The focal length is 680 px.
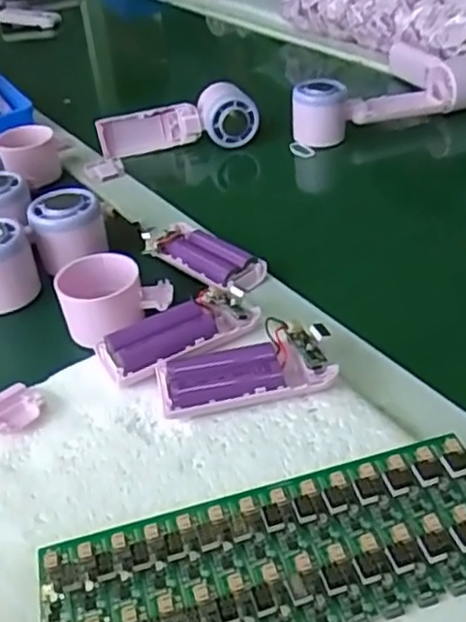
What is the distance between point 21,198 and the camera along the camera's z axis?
568 mm

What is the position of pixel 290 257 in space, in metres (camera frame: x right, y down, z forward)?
(0.068, -0.063, 0.811)

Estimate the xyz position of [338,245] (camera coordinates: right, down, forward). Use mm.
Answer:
(125, -78, 806)

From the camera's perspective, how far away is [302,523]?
326 millimetres

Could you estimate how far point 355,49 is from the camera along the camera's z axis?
3.103 feet

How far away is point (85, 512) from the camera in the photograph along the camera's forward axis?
0.352 meters

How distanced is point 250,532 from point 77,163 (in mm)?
505

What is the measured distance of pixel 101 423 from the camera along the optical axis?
1.334 feet

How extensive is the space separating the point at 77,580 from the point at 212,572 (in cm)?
6.2

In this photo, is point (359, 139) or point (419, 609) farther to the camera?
point (359, 139)

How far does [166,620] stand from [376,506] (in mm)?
111

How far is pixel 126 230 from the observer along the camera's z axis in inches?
23.44

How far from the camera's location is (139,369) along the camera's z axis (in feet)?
1.372

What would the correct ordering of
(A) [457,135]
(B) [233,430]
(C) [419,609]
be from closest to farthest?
1. (C) [419,609]
2. (B) [233,430]
3. (A) [457,135]

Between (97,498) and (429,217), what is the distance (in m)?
0.580

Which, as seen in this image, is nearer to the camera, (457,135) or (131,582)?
(131,582)

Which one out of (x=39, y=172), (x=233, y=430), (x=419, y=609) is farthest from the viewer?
(x=39, y=172)

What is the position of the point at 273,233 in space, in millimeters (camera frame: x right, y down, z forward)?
(47, -89, 784)

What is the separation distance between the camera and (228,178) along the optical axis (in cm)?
74.8

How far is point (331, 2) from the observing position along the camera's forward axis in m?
0.915

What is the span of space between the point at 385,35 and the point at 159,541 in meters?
0.748

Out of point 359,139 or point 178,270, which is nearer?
point 178,270

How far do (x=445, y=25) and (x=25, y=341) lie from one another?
599 millimetres
